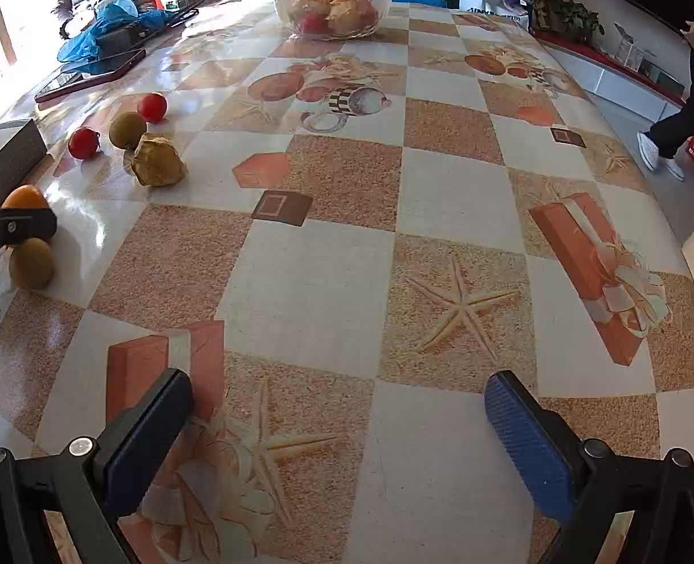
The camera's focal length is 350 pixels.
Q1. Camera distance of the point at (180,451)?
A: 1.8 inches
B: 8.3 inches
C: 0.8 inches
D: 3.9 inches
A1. D: 3.9 inches

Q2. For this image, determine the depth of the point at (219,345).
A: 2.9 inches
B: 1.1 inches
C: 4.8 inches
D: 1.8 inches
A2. C: 4.8 inches

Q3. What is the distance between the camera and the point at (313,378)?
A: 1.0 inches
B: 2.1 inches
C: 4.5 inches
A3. C: 4.5 inches

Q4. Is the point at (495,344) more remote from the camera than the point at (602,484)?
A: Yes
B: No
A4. A: Yes

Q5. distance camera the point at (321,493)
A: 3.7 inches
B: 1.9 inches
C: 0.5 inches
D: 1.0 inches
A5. A: 3.7 inches

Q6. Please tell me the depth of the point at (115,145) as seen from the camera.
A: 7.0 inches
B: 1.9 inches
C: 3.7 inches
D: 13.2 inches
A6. A: 7.0 inches

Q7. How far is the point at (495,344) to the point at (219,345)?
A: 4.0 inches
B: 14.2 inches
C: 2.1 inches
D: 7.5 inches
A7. A: 4.0 inches

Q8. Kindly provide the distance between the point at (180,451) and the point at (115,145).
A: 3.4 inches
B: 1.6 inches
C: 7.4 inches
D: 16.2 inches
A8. C: 7.4 inches

